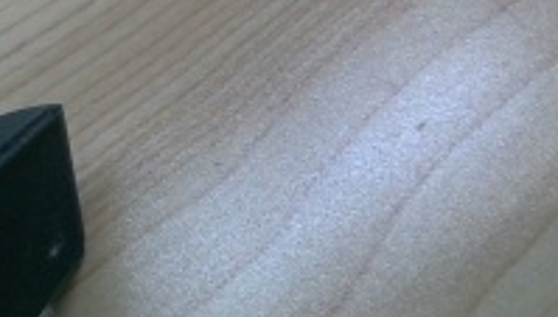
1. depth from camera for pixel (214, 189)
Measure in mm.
Close to 102 millimetres.
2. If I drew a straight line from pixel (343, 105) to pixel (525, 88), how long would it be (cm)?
approx 3.3 centimetres
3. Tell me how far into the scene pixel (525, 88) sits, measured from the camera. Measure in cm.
About 10.4 centimetres.
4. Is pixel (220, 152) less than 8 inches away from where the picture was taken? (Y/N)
Y
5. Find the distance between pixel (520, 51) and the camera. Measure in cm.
Somewhere near 10.7 centimetres.
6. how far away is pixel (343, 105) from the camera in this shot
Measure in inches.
The depth is 4.2 inches.
